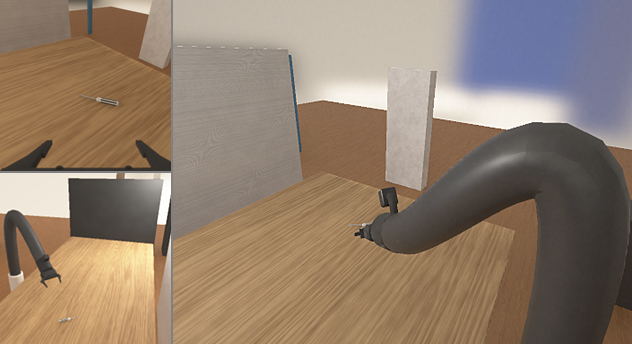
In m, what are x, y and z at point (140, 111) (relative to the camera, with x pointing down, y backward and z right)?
(0.054, -0.274, 0.111)

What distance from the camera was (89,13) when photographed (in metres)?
2.630

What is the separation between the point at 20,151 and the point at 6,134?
0.045 metres

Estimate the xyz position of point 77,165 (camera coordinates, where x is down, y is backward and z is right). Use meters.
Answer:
(0.115, -0.200, -0.011)

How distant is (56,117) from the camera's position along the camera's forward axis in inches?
10.63

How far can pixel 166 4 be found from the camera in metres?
1.453

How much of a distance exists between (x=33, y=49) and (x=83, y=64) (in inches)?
8.40

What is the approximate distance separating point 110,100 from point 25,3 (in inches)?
21.42

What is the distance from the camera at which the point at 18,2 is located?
56.1 cm

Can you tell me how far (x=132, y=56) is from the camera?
2068 millimetres

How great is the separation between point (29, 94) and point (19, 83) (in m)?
0.056

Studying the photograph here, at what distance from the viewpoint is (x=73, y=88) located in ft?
1.115

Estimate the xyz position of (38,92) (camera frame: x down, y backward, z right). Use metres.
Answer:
(0.015, -0.331, -0.108)

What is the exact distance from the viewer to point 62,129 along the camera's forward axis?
0.248 m

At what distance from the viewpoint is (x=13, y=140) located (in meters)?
0.236

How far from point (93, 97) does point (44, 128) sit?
0.114 meters

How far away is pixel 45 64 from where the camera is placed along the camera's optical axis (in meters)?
0.430

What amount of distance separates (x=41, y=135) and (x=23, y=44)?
0.528m
